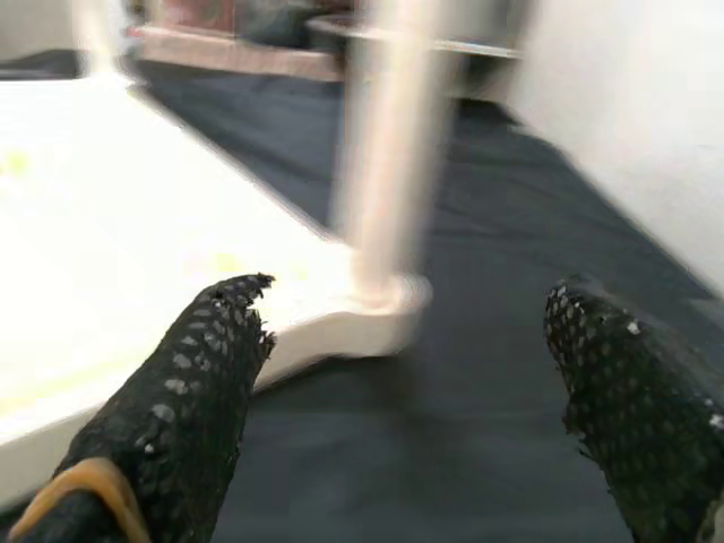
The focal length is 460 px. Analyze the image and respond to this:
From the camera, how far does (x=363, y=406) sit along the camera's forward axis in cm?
22.1

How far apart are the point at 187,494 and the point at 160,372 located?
0.65 inches

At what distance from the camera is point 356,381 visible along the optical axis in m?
0.234

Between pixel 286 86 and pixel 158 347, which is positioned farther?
pixel 286 86

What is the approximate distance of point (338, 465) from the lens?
0.195m

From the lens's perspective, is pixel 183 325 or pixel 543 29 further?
pixel 543 29

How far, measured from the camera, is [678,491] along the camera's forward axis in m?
0.062

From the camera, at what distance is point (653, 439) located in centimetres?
6.6

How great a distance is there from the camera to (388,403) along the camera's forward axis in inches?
8.84

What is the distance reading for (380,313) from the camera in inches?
9.62

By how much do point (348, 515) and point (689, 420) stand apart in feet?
0.486

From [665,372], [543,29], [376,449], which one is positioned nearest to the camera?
[665,372]

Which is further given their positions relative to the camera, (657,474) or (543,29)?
(543,29)

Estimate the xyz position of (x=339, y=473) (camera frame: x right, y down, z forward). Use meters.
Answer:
(-0.009, 0.087, 0.192)

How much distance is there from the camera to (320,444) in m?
0.203

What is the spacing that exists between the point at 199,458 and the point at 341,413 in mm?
161

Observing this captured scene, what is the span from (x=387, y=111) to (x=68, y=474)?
18.4 cm

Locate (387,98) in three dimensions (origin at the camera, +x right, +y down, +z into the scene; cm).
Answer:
(1.1, -7.4, 20.2)

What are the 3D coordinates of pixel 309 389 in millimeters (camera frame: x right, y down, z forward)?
(-26, 61, 227)

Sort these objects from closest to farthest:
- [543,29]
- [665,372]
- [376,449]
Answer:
[665,372]
[376,449]
[543,29]

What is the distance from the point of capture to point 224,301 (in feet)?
0.263

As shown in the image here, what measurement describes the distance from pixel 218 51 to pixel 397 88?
0.800 meters
